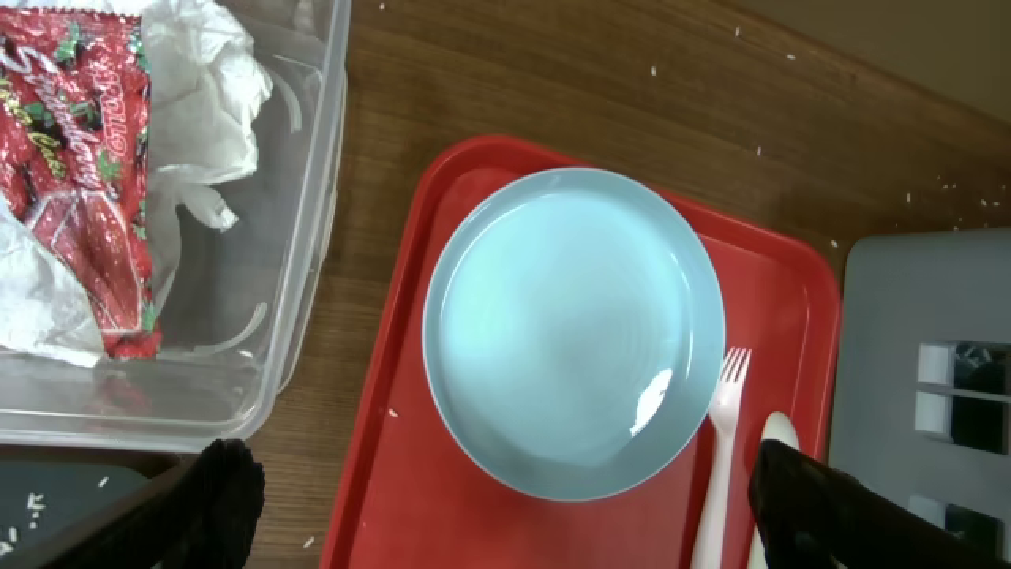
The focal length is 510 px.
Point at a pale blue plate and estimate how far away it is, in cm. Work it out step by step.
Pixel: (574, 334)
Edge pixels: (574, 168), (574, 500)
Size in pixels = 500 − 168 = 332 px
Actual size ≈ 18.6 cm
Depth = focal length × actual size / size in pixels = 510 × 18.6 / 332 = 28.6 cm
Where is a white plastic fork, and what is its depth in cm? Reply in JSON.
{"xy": [724, 410], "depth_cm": 32.7}
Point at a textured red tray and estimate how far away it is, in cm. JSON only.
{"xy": [427, 514], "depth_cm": 27.6}
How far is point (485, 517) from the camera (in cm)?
28.6
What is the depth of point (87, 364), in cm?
21.4
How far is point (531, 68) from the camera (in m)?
0.310
